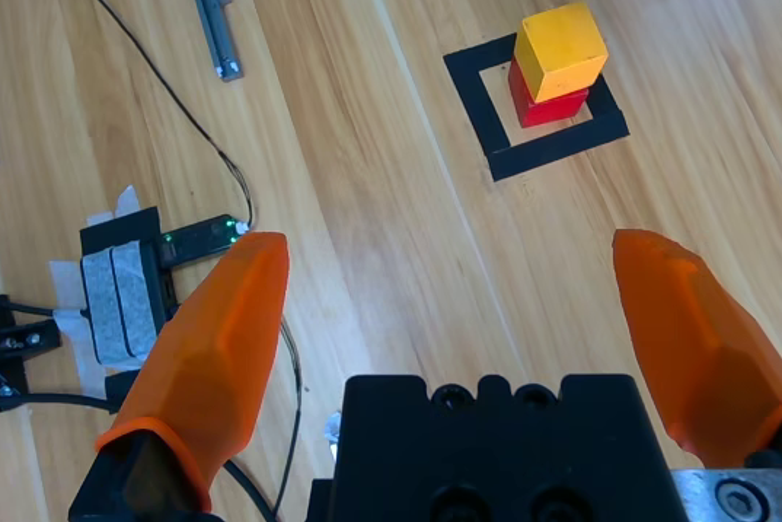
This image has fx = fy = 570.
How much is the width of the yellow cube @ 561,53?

I'd estimate 0.050 m.

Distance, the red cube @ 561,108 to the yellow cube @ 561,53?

Straight line: 0.060 m.

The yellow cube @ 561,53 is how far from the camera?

The depth is 0.330 m.

